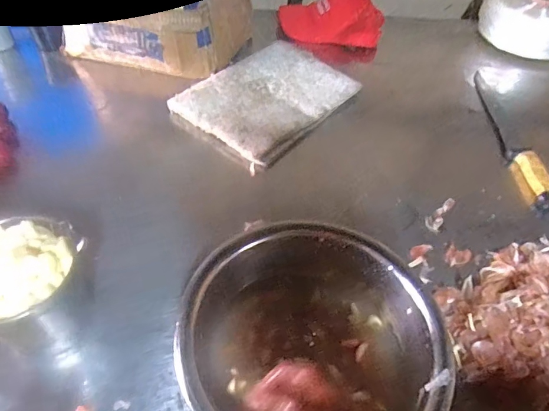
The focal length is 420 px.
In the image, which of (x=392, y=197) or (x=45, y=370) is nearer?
(x=45, y=370)

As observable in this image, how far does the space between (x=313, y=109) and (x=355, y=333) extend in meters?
0.460

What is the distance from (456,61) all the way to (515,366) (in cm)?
79.0

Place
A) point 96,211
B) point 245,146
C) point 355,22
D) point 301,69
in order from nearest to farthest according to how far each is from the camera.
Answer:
point 96,211 → point 245,146 → point 301,69 → point 355,22

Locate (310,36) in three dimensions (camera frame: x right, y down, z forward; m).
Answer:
(0.088, -0.418, 1.040)

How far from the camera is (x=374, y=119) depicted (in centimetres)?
85.7

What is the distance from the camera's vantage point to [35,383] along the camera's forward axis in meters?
0.495

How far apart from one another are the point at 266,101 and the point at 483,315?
1.750 feet

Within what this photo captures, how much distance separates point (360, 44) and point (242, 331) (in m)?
0.767

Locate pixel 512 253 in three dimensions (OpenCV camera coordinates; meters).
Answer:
(0.364, 0.073, 0.655)

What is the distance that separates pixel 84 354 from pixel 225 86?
22.11 inches

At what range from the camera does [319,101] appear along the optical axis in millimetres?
844

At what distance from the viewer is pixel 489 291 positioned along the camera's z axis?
594 millimetres

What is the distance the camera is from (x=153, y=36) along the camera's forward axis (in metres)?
0.807

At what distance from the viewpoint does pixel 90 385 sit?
0.503 metres

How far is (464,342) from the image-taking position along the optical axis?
557 millimetres

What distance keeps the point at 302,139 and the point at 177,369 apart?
0.508 m

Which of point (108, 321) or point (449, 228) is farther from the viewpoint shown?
point (449, 228)

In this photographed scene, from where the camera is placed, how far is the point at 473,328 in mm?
564

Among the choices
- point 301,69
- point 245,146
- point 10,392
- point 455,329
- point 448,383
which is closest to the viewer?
point 448,383

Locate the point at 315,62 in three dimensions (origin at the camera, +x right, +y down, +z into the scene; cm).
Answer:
(8.9, -31.7, 93.2)

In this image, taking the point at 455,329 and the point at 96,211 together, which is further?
the point at 96,211

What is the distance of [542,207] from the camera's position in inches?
29.57
